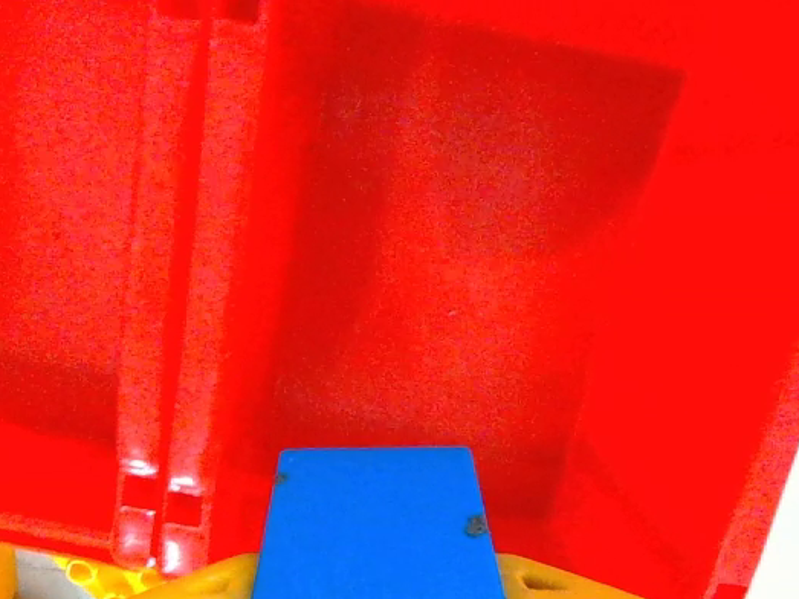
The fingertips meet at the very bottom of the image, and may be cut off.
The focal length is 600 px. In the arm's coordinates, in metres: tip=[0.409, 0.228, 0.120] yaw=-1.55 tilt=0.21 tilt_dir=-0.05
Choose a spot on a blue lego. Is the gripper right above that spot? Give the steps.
Blue lego: pixel (376, 561)
Where the gripper would land: (378, 590)
Offset right in the picture ≈ 0.000 m
Offset up in the picture ≈ 0.013 m
Picture right, in the arm's axes = (cos(yaw), sin(yaw)) = (cos(-1.55), sin(-1.55)) = (0.021, -1.000)
Picture up, in the arm's axes = (-sin(yaw), cos(yaw)) = (1.000, 0.021)
Move = offset right * picture right + offset up * picture up = 0.000 * (0.021, -1.000) + 0.013 * (1.000, 0.021) = (0.013, 0.000) m
Goal = tip + move = (0.409, 0.228) + (0.013, 0.000) = (0.422, 0.228) m
Distance to move = sqrt(0.013^2 + 0.000^2) = 0.013 m
Lined up (within 0.02 m)? 0.013 < 0.02, so yes
